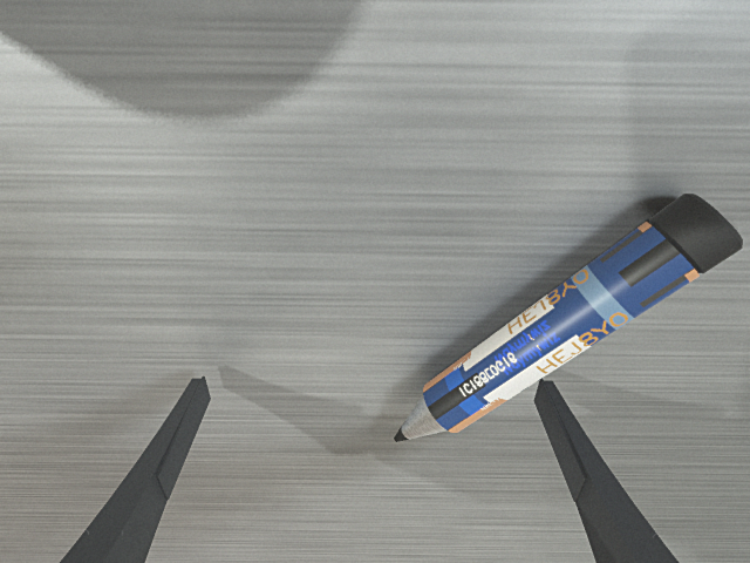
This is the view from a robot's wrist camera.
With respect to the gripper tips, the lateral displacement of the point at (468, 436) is 3.5 cm to the right.
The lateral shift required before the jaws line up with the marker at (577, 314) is 5.1 cm to the right.
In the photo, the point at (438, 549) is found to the right of the gripper.
